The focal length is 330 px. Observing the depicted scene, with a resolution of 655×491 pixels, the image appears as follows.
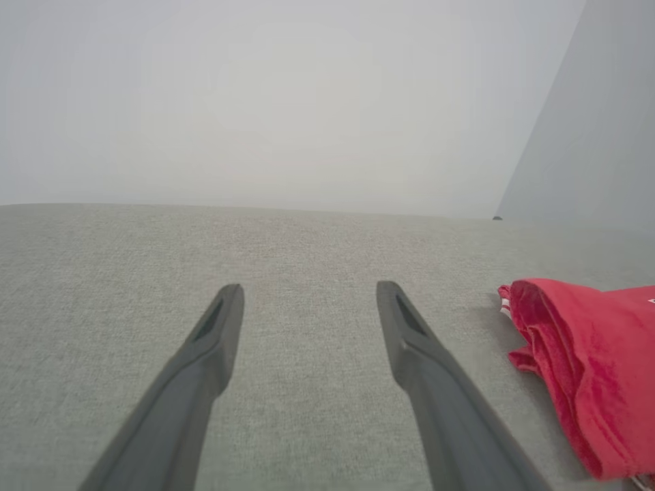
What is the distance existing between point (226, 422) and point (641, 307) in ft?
0.995

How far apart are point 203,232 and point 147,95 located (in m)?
0.313

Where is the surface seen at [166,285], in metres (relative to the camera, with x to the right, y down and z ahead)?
(-0.132, 0.033, 0.269)

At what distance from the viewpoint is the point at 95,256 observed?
29.4 centimetres

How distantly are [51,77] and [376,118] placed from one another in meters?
0.515

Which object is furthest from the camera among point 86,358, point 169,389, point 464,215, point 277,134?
point 464,215

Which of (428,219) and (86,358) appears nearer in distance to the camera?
(86,358)

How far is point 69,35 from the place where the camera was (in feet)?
1.490

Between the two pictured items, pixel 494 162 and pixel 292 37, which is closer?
pixel 292 37

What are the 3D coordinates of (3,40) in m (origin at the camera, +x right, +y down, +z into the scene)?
(-0.451, -0.287, 0.437)

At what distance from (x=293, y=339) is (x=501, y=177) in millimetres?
675

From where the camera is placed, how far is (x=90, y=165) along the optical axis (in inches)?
21.39

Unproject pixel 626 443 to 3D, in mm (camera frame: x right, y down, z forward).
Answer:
(166, 110, 176)

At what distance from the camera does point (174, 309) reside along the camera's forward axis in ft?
0.808

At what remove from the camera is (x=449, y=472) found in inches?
2.35

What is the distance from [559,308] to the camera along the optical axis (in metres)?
0.227

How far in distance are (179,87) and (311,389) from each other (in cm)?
51.2

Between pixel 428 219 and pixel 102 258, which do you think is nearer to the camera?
pixel 102 258

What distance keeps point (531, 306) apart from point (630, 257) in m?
0.317

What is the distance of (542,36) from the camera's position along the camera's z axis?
1.982 ft

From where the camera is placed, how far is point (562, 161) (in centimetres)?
73.3

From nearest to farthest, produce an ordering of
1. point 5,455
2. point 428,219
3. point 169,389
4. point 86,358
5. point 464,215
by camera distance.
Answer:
point 169,389 < point 5,455 < point 86,358 < point 428,219 < point 464,215

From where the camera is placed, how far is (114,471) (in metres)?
0.050
